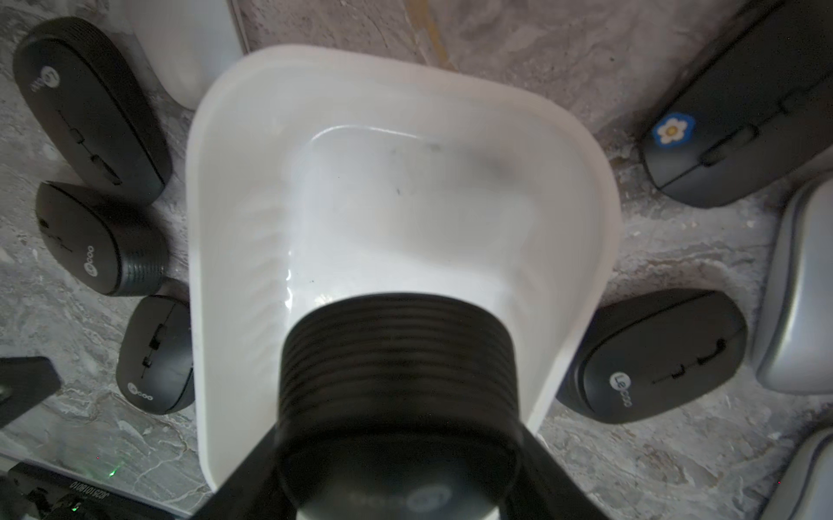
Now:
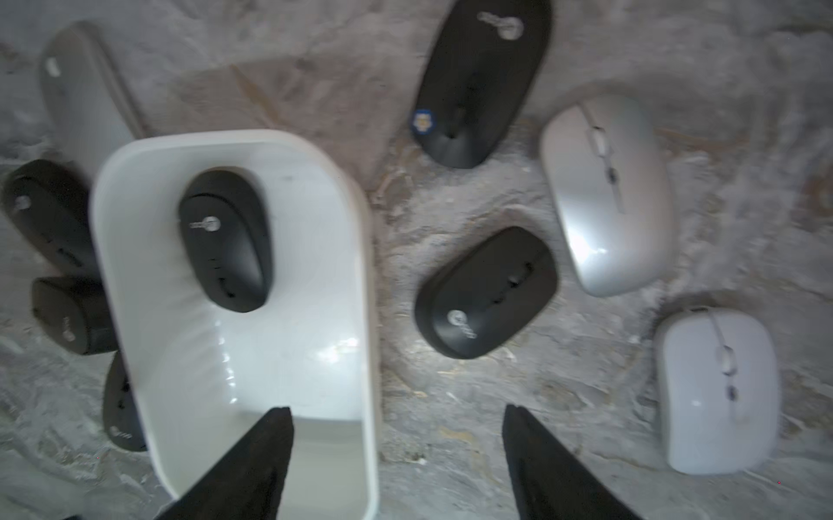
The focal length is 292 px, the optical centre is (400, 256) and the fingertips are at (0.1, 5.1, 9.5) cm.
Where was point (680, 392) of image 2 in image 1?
out of view
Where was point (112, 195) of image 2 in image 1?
[227, 112]
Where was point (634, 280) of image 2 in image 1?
[820, 387]
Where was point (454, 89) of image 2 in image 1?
[757, 103]
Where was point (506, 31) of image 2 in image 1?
out of view
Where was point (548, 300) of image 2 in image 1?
[719, 384]
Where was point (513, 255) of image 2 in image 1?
[711, 326]
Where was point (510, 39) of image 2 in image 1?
out of view
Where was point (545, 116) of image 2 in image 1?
[817, 168]
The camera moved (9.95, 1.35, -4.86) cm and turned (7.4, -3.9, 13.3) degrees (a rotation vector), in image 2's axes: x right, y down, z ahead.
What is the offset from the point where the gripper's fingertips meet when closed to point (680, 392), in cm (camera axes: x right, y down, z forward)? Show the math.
Match in image 1: out of view, so can't triangulate
Depth by eye ≈ 18.1 cm
Right of the camera ≈ 17.5 cm
Down from the camera ≈ 7.9 cm
From the fingertips = (right, down, depth) - fingertips = (17.5, 7.9, 18.1) - (0.1, 5.1, 9.5) = (17.4, 2.8, 8.6) cm
Between the fingers? no
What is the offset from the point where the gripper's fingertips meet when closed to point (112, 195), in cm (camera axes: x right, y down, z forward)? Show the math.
Match in image 1: (227, 112)
Lens distortion: small
Without the rotation = (227, 112) rotated by (-7.4, 3.9, -13.3) degrees = (238, 198)
Disparity in x = 238 - 112 = 126 px
Pixels from centre = 238 - 400 = -162 px
Depth = (focal length · move right - pixels from centre · move ahead) / disparity = (292 · 9.95 - (-162) · (-4.86)) / 126 = (2905.4 - 787.32) / 126 = 2118.08 / 126 = 16.8 cm
Right of the camera ≈ -16.6 cm
Down from the camera ≈ -3.3 cm
From the fingertips = (right, down, depth) - fingertips = (-16.6, -3.3, 16.8) - (0.1, 5.1, 9.5) = (-16.7, -8.4, 7.3) cm
Between the fingers? no
